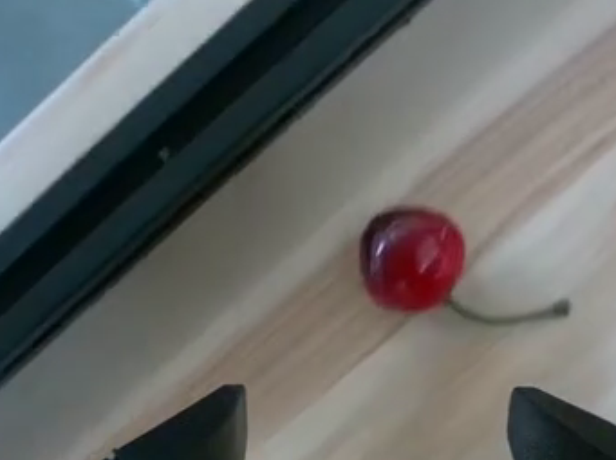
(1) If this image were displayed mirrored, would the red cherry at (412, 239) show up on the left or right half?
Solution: left
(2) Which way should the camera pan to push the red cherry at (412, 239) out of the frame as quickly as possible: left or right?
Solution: left
